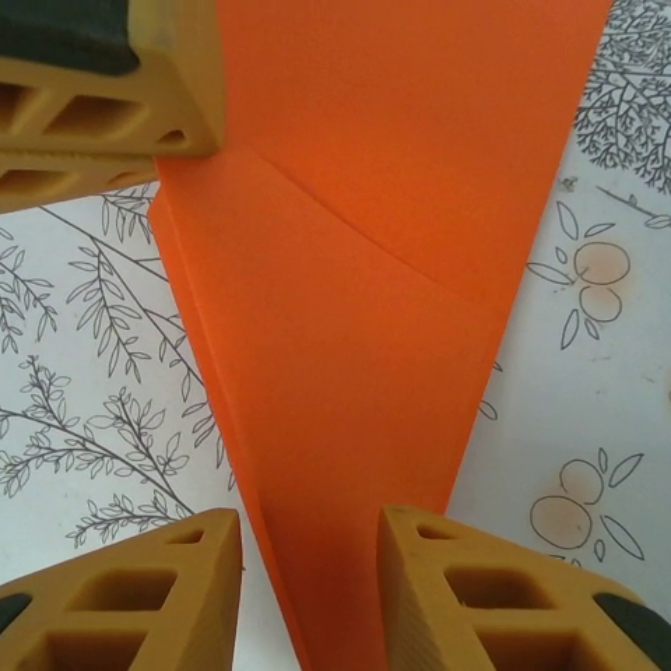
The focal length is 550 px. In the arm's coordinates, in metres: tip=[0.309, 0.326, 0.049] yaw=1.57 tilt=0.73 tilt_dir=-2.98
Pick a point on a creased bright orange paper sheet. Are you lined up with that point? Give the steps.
Creased bright orange paper sheet: at (347, 250)
Spot straight below the gripper: (325, 524)
Offset right in the image ≈ 0.007 m
Offset up in the image ≈ 0.058 m
Image right, in the arm's axes = (cos(yaw), sin(yaw)) = (cos(1.57), sin(1.57)) = (0.001, 1.000)
Image up, in the arm's axes = (-sin(yaw), cos(yaw)) = (-1.000, 0.001)
Move = offset right * image right + offset up * image up = 0.007 * (0.001, 1.000) + 0.058 * (-1.000, 0.001) = (-0.058, 0.007) m
Target = tip + move = (0.309, 0.326) + (-0.058, 0.007) = (0.251, 0.333) m
Distance to move = sqrt((-0.058)^2 + 0.007^2) = 0.058 m
Lined up (within 0.02 m)? 0.058 >= 0.02, so no
